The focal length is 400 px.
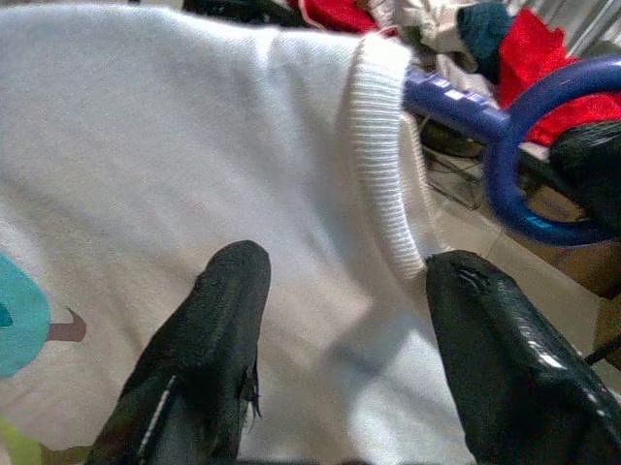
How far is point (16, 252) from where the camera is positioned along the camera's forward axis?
0.148 metres

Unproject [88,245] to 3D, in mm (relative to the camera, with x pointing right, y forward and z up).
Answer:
(-81, 142, -5)

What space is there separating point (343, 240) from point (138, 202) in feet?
0.219

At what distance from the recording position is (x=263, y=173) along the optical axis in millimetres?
103

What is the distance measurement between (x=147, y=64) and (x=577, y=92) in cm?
10.6

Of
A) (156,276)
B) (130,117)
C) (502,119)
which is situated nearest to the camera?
(502,119)

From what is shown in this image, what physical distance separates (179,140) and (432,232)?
0.237 ft

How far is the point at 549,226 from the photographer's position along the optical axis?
9.4 cm

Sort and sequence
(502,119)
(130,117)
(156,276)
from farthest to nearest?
1. (156,276)
2. (130,117)
3. (502,119)

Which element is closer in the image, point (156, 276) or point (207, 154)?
point (207, 154)

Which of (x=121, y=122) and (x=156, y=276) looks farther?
(x=156, y=276)

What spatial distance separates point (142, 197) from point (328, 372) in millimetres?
82

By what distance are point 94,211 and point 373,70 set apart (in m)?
0.102

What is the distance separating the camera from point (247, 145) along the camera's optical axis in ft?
0.332

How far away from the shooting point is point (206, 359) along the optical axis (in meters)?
0.061

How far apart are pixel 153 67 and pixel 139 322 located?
0.099 metres

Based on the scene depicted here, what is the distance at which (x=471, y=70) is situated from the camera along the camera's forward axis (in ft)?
2.306

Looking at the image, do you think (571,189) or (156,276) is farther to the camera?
(156,276)

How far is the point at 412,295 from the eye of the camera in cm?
10.6

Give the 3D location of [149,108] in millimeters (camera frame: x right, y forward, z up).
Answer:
(-43, 104, 33)

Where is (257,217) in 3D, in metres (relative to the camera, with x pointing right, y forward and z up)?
(-0.016, 0.111, 0.004)

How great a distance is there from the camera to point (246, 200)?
0.109 m

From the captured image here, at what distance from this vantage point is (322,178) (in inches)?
3.90
